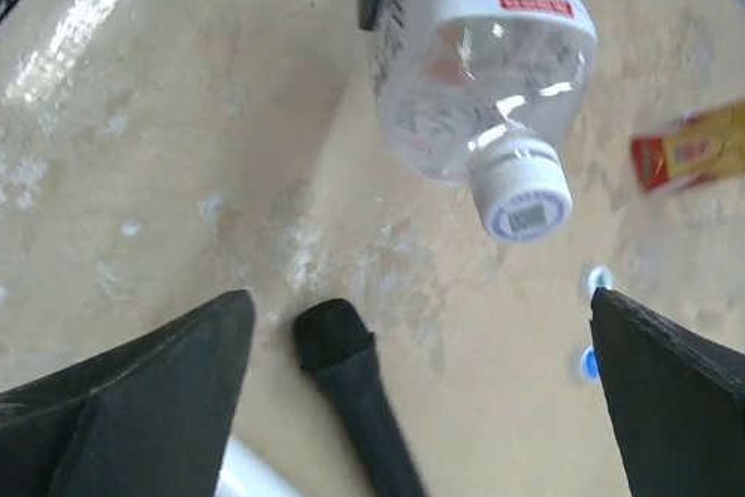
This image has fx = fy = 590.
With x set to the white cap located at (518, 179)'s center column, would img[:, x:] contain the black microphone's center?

No.

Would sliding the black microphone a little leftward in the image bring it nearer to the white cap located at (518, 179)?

No.

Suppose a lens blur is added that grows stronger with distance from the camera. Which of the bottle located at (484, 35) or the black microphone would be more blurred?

The black microphone.

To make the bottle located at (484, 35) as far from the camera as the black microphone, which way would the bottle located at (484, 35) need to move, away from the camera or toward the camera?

Away from the camera.

